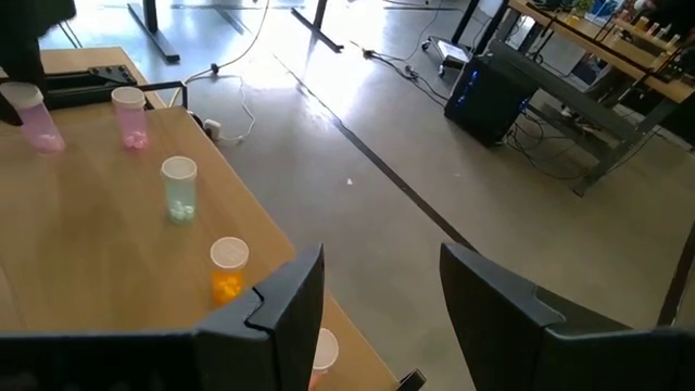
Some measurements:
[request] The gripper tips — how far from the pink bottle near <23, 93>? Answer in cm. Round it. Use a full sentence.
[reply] The pink bottle near <23, 93> is located 35 centimeters from the end effector's fingertips.
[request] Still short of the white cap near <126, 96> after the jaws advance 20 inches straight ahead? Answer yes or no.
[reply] No.
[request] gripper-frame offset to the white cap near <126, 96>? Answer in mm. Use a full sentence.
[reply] The hand-frame displacement from the fingertips to the white cap near <126, 96> is 224 millimeters to the left, 28 millimeters up and 240 millimeters forward.
